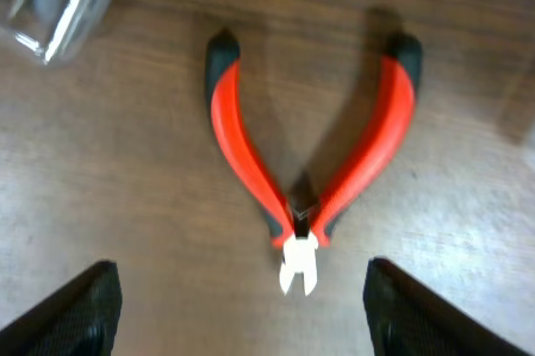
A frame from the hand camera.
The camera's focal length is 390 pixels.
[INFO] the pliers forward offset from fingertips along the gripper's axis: 0.048 metres
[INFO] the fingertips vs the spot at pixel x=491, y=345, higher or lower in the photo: Higher
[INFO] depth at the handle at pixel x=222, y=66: 0.121 metres
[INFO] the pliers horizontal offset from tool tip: Right 0.047 metres
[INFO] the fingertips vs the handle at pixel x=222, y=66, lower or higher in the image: Lower
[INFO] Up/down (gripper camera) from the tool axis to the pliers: Up
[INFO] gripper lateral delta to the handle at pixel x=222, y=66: Left 0.006 metres
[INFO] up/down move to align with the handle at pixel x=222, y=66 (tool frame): Up 0.041 metres
